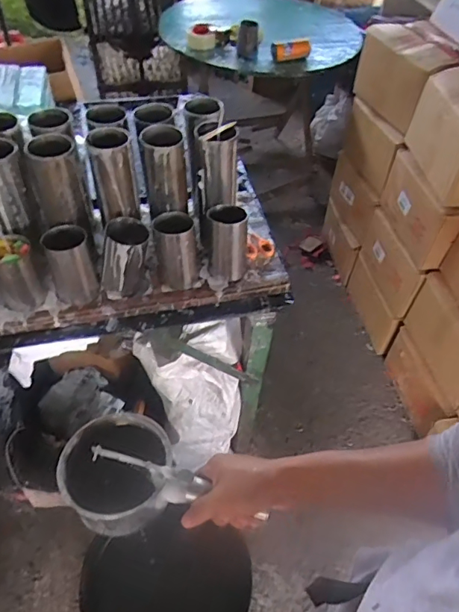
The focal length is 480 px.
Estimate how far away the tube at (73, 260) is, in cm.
85.0
